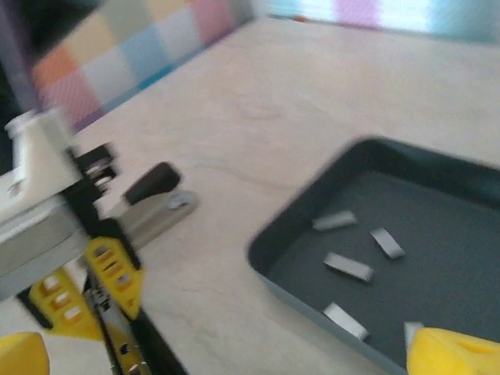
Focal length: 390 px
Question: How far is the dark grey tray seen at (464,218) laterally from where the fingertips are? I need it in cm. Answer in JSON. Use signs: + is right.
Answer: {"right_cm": 20.3}

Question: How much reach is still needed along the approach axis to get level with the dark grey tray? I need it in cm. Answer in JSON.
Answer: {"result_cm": 22.0}

